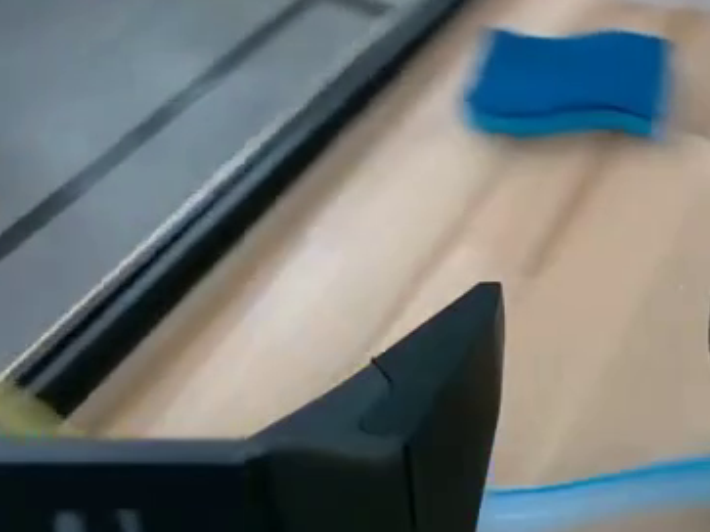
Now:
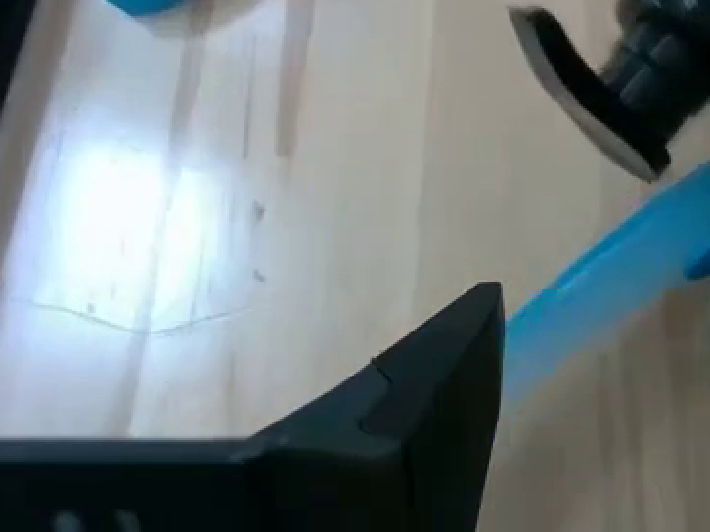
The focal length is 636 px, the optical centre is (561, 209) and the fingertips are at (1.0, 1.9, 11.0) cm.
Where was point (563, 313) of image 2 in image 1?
[642, 488]
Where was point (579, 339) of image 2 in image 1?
[651, 506]
